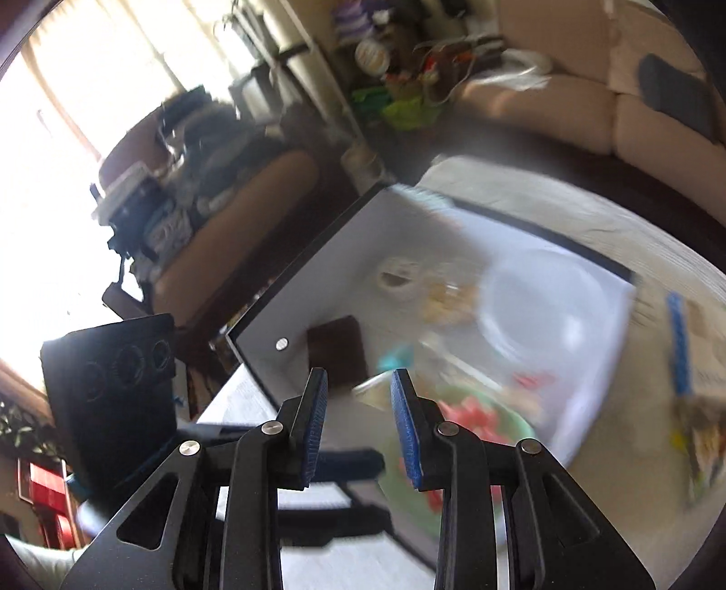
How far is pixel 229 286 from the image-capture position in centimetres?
81.9

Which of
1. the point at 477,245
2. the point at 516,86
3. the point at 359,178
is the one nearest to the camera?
the point at 477,245

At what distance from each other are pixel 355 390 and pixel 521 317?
21.6cm

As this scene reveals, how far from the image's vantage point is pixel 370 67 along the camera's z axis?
1.205 m

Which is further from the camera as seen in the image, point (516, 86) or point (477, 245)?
point (516, 86)

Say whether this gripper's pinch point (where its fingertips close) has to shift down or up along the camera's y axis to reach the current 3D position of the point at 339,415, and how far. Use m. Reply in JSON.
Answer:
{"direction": "down", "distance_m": 0.106}

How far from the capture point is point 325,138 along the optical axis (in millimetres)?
832

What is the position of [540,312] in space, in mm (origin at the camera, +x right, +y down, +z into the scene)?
(160, 10, 207)

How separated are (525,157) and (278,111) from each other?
86.0 cm

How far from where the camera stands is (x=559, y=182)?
361mm

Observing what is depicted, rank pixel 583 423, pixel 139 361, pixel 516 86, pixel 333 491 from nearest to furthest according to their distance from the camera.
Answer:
pixel 139 361
pixel 583 423
pixel 333 491
pixel 516 86

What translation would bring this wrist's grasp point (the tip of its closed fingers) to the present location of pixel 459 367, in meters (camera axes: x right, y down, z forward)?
(0.116, 0.040, 0.170)

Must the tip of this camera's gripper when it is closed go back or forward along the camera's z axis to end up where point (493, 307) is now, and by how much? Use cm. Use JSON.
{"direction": "forward", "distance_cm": 8.0}

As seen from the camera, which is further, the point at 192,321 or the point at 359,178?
the point at 359,178

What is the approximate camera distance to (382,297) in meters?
0.401

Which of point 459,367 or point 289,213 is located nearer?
point 459,367

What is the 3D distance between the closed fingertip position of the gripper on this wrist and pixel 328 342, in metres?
0.263

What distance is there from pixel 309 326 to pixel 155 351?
0.876 feet

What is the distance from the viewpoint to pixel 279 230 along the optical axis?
33.76 inches

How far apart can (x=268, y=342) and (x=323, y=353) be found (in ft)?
0.257

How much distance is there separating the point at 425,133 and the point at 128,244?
132.0cm

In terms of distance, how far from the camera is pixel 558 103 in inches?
21.61

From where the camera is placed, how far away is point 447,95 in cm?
85.2

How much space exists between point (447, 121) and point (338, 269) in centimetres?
99.2

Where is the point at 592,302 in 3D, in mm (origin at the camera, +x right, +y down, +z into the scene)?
(200, 2, 175)

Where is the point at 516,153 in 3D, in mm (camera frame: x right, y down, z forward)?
(566, -522, 778)

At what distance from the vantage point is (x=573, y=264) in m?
0.197
